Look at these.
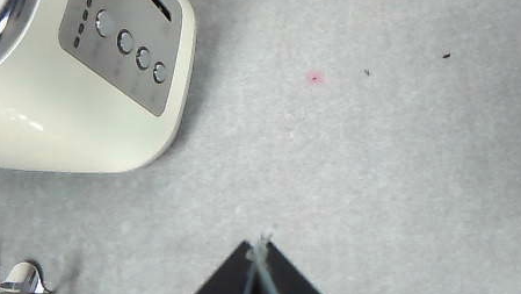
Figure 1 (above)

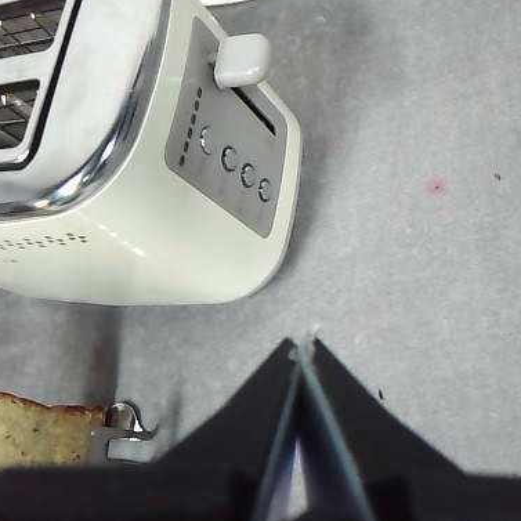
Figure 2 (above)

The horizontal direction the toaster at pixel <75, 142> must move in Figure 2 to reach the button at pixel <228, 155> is right.
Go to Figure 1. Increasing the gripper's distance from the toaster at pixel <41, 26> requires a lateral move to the right.
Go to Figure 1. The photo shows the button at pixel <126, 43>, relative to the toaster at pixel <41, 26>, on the right.
